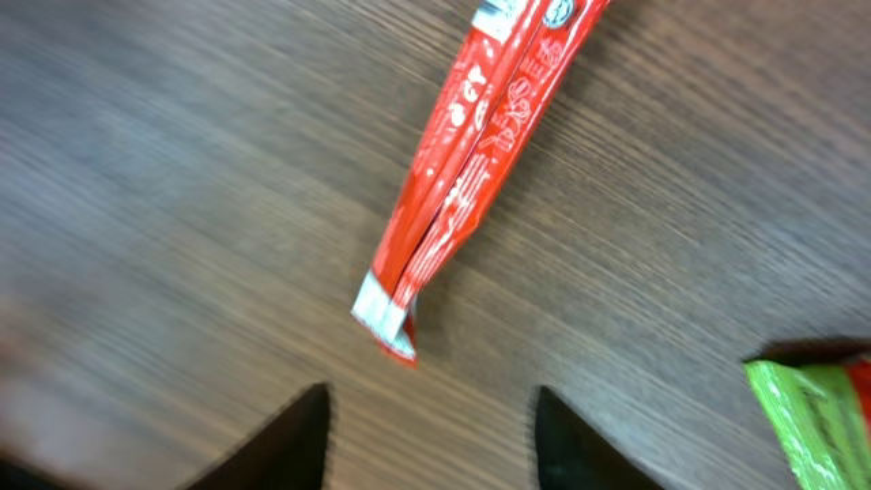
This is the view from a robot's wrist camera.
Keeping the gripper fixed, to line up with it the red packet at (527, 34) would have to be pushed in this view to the left.
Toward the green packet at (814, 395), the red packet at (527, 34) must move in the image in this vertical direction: down.
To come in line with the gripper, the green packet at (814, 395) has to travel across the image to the left.
